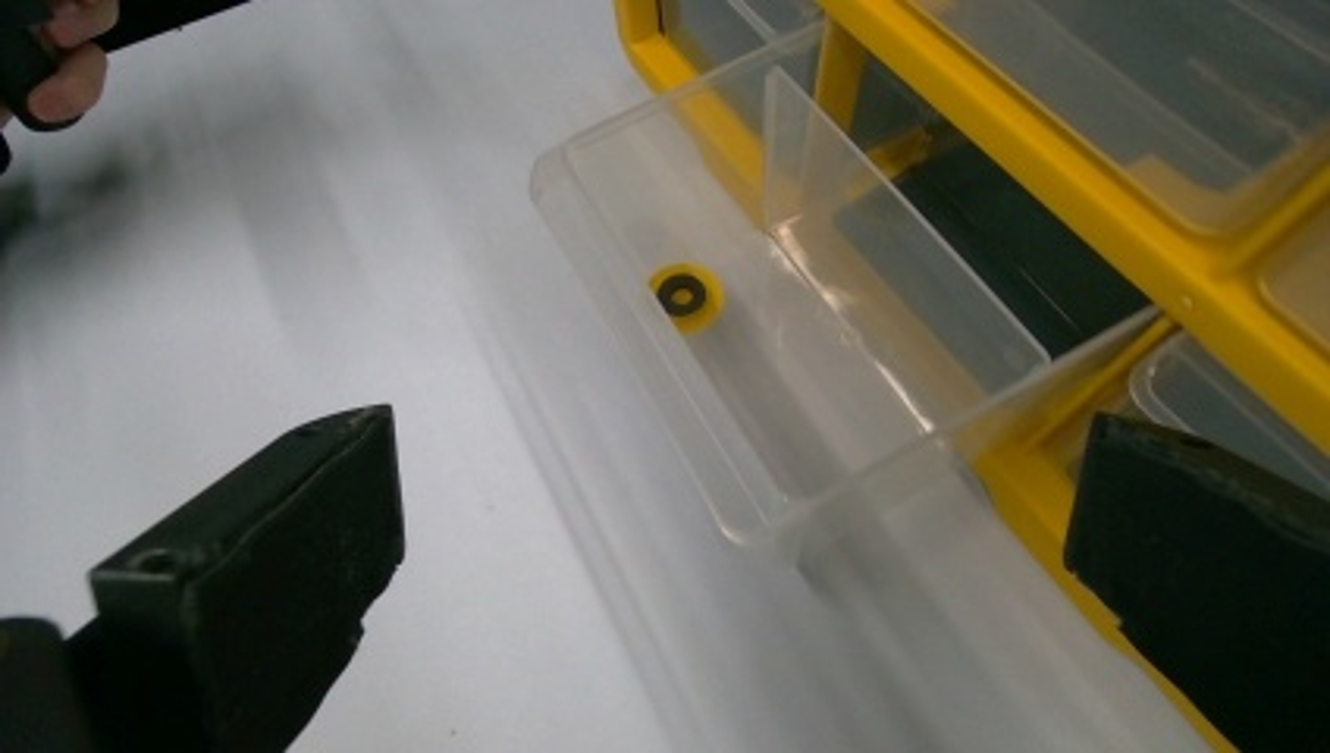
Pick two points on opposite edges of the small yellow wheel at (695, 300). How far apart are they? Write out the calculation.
Physical size: about 2.5 cm
Edges: (669, 267), (712, 321)
Size in pixels = sqrt((712 - 669)^2 + (321 - 267)^2) = 69 px
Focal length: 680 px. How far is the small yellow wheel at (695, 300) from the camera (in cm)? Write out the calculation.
Distance from the camera = focal length * physical size / size in pixels = 680 * 2.5 / 69 = 24.6 cm
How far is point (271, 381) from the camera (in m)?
0.281
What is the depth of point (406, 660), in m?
0.229
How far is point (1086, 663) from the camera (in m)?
0.210
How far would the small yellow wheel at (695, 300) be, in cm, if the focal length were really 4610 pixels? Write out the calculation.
Distance from the camera = focal length * physical size / size in pixels = 4610 * 2.5 / 69 = 167.0 cm
